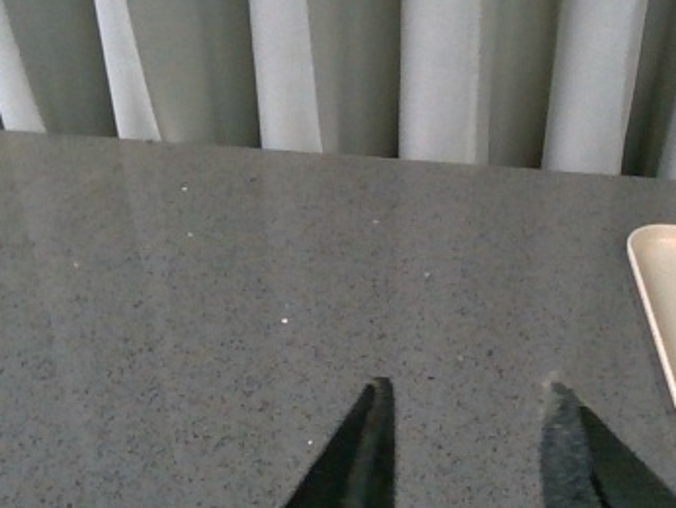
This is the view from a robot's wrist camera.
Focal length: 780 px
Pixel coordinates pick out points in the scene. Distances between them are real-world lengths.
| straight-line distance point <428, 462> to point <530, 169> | 366 mm |
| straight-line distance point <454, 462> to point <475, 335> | 107 mm |
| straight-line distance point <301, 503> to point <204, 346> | 416 mm |
